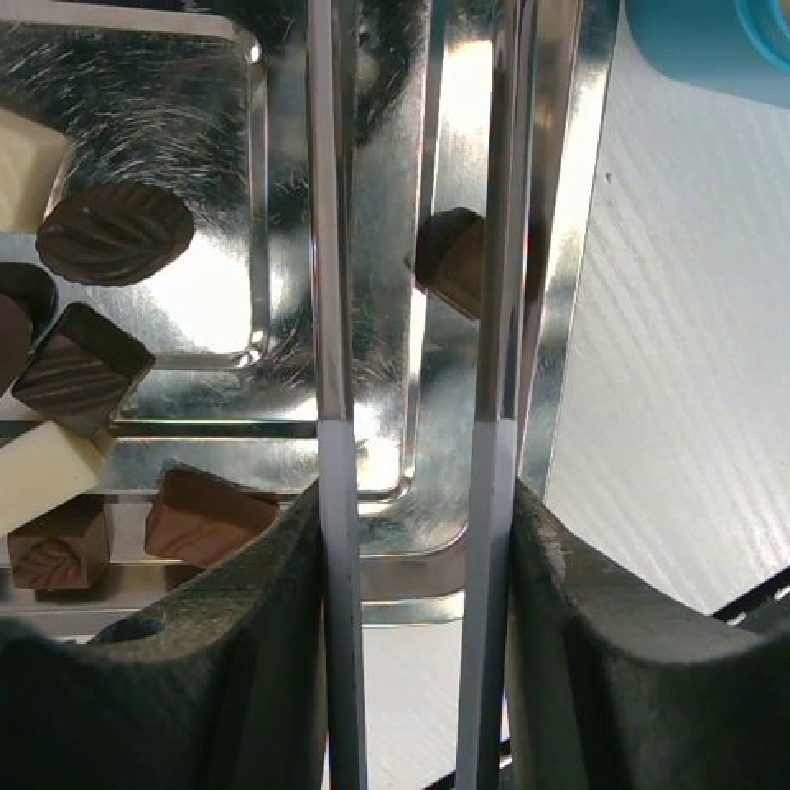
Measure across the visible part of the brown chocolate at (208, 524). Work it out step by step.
Physical size ≈ 2.4 cm
Opposite edges: (193, 563), (225, 483)
Apparent size = √((225 - 193)² + (563 - 483)²) = 86 px
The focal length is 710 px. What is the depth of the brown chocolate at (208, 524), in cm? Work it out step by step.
Distance from the camera = focal length × physical size / apparent size = 710 × 2.4 / 86 = 19.8 cm
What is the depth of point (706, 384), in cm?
22.6
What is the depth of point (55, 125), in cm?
17.3
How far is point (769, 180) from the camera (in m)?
0.204
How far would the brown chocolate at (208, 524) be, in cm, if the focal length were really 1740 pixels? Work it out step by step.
Distance from the camera = focal length × physical size / apparent size = 1740 × 2.4 / 86 = 48.6 cm
